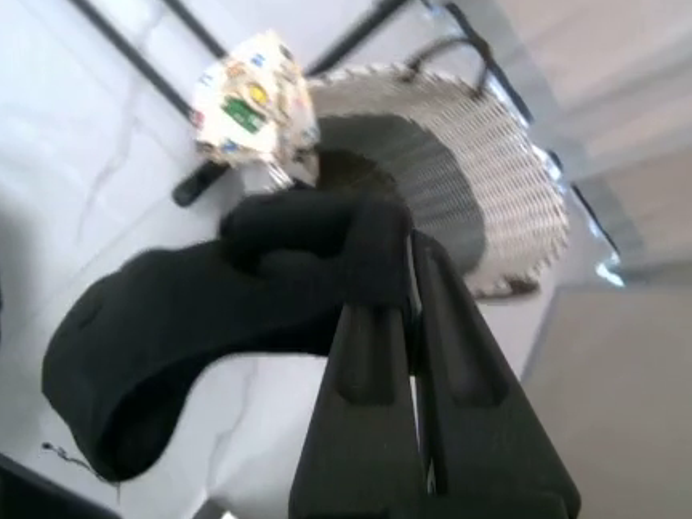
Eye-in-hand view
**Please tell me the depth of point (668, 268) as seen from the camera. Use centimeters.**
155.6 cm

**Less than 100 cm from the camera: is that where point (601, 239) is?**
no

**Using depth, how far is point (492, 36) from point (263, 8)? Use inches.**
26.0 in

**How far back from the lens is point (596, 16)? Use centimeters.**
123.8 cm

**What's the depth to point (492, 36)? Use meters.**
1.411 m

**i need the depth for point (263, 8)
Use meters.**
1.098 m

